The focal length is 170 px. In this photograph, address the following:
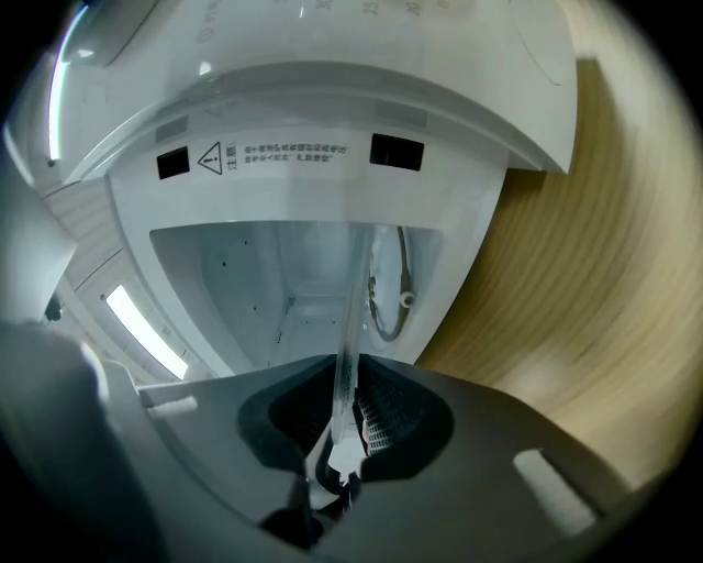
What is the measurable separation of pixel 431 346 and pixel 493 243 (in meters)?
0.115

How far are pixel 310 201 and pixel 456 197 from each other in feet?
0.216

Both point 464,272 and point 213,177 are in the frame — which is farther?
point 464,272

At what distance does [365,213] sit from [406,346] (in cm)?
11.3

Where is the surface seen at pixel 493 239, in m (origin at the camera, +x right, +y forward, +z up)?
(0.089, 0.084, 0.025)

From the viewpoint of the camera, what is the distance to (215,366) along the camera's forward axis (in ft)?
0.484

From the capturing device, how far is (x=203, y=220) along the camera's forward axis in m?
0.063

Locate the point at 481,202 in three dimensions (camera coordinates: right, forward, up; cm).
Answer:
(6.4, 6.6, 3.8)

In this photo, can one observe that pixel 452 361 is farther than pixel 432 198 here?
Yes

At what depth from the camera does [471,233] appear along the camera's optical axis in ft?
0.247

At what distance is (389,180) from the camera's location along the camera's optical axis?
0.061 metres

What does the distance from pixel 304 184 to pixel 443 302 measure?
105 mm

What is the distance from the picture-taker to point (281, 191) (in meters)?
0.061

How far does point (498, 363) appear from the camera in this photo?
0.078 metres

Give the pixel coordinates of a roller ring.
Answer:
(408, 299)

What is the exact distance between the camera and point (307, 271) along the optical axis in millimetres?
390

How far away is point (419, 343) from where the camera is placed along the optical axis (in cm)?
12.7

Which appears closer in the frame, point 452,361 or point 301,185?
point 301,185
